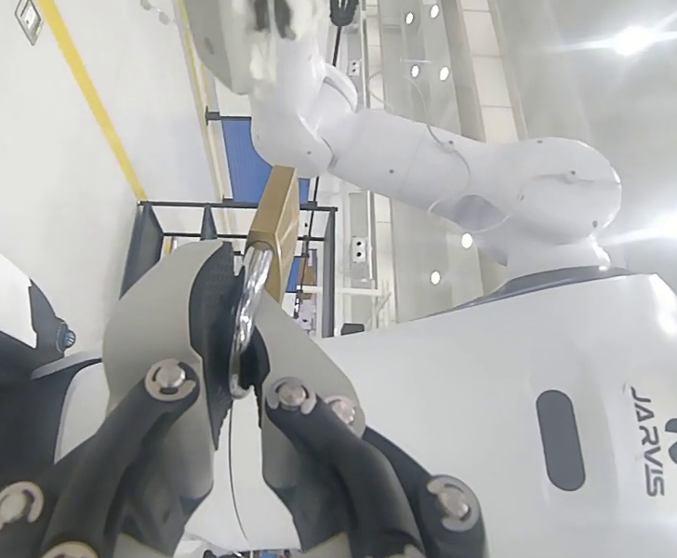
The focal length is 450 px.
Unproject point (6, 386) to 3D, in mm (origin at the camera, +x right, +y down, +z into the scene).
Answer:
(-538, 177, 629)

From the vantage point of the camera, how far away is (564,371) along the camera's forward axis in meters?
0.375

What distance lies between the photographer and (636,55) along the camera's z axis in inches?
169.76

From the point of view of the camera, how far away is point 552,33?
5015 mm

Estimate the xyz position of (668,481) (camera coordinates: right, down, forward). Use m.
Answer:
(0.224, 0.138, 0.334)

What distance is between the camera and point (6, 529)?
59 mm

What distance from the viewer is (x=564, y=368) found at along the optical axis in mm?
376

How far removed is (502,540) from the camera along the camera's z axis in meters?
0.354

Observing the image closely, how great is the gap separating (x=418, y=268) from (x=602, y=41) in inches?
108.25

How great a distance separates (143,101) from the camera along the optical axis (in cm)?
230.7

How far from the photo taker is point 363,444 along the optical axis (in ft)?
0.274

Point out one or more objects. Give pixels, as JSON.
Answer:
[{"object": "lock", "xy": [272, 218]}]

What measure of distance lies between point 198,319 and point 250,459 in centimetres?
33.1

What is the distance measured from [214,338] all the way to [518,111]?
5891 mm

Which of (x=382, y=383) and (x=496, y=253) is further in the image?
(x=496, y=253)

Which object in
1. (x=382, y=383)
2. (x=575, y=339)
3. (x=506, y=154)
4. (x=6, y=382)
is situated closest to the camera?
(x=575, y=339)

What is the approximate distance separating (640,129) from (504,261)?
4712mm

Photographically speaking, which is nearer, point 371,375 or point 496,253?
point 371,375
